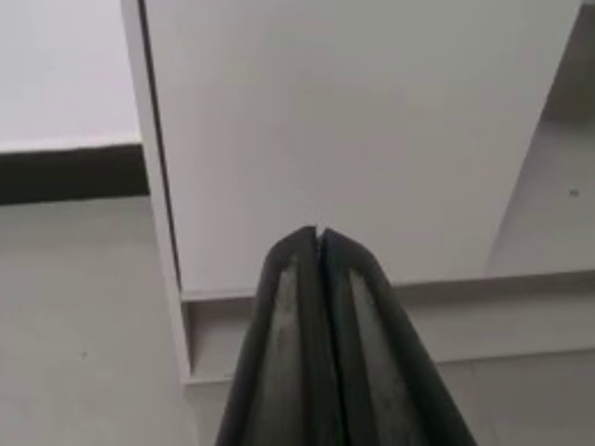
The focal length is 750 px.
From where the camera sits, does pixel (481, 94) lie nearer than pixel (202, 3)? True or false? Answer: false
From where the camera sits, does pixel (69, 314) lie nearer than pixel (394, 227)? True or false? Answer: false
From where the camera sits, does pixel (213, 195) lie nearer than pixel (1, 357)? True or false? Answer: true
Is the camera more than 10 inches away from pixel (246, 156)? True or false? Answer: true
